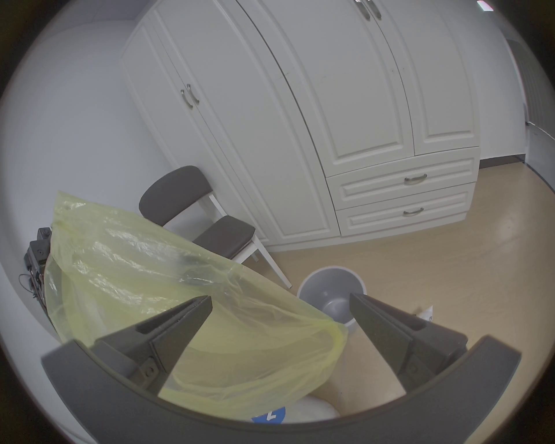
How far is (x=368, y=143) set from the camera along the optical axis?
0.481 meters

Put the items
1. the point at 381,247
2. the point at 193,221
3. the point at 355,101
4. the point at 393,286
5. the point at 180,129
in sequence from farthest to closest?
the point at 193,221
the point at 381,247
the point at 180,129
the point at 393,286
the point at 355,101

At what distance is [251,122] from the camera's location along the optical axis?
54.0cm

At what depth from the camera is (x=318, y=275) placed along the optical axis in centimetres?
52.7

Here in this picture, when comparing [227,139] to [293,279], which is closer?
[227,139]

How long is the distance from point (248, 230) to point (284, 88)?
1.815ft

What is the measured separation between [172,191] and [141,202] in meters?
0.175

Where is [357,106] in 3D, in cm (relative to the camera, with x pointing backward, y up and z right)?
(-40.9, 40.9, 28.1)

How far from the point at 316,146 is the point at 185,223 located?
101.9 cm

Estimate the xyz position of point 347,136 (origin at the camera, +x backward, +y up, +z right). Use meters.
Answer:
(-0.490, 0.324, 0.264)

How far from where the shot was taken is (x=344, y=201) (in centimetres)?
66.8

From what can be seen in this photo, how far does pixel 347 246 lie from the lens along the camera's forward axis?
83.5 cm

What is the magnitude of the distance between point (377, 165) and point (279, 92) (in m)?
0.475

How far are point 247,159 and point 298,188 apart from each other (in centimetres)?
27.6

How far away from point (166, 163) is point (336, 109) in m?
1.138

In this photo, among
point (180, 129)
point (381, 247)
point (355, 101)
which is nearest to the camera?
point (355, 101)

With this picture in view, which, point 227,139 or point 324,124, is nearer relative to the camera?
point 324,124

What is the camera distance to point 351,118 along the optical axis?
0.441 metres

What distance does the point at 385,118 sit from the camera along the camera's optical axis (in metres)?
0.401

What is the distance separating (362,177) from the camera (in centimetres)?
57.0

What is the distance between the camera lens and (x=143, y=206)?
1.945 ft

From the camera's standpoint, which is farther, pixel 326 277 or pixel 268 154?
pixel 268 154

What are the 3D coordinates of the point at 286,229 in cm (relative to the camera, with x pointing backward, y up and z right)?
(-89.1, -4.4, 5.2)
